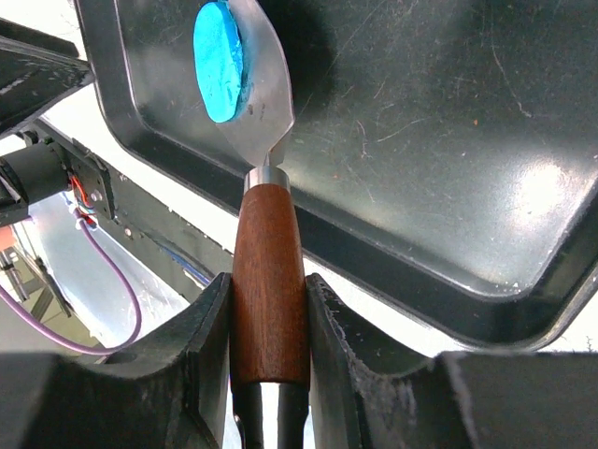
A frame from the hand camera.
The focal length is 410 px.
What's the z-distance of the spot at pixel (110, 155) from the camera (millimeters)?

I'd say 407 mm.

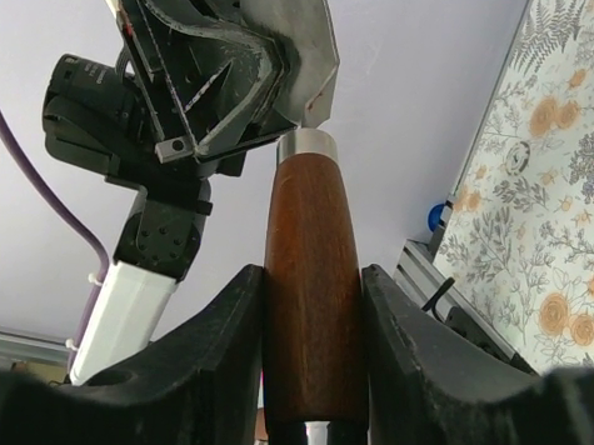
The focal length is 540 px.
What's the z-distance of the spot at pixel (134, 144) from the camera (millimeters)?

I'd say 358 mm.

